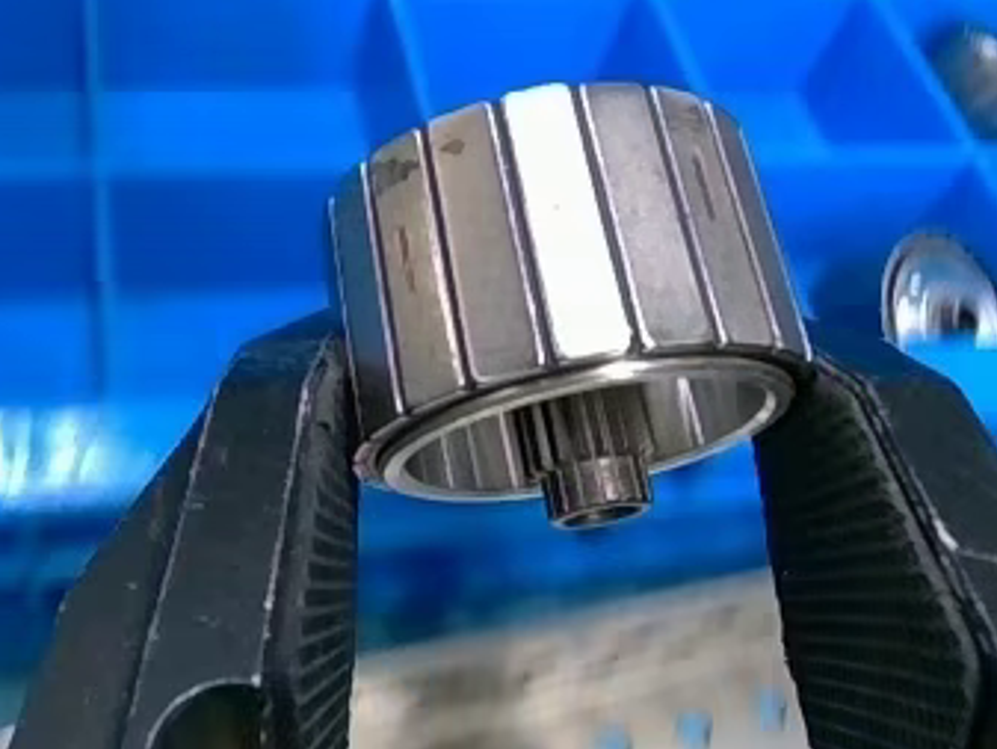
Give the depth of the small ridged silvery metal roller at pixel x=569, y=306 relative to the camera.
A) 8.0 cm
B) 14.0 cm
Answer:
A
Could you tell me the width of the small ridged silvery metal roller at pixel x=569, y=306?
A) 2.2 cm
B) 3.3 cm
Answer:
B
